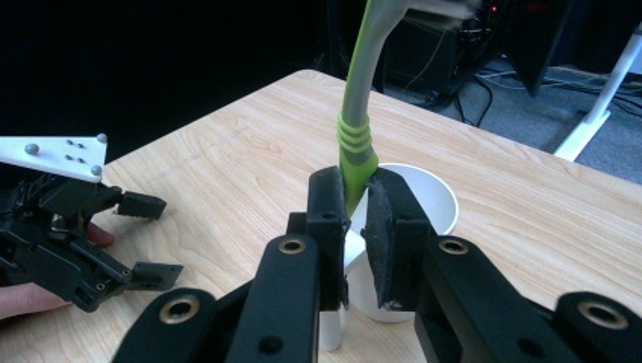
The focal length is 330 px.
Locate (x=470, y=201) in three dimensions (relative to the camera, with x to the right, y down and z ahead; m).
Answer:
(0.151, 0.020, 0.329)

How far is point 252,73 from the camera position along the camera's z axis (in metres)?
1.220

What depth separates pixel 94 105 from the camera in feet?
2.743

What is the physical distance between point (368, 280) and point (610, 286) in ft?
0.655

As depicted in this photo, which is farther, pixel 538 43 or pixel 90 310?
pixel 538 43

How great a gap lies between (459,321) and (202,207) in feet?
1.096

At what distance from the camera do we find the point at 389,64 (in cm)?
161.3

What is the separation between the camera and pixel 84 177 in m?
0.217

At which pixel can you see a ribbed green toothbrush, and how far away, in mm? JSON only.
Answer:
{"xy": [356, 144], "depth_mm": 96}

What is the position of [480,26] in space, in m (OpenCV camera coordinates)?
(0.764, -0.740, 1.546)

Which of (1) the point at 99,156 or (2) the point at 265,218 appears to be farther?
(2) the point at 265,218

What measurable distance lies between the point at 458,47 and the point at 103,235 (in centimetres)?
155.7

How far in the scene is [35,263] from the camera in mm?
218

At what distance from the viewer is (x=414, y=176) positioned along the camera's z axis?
230 millimetres

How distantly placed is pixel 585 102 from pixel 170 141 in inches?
71.76

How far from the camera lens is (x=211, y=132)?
46.5 cm

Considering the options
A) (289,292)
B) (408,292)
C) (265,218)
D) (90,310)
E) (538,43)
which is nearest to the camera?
(289,292)

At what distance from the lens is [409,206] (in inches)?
3.24
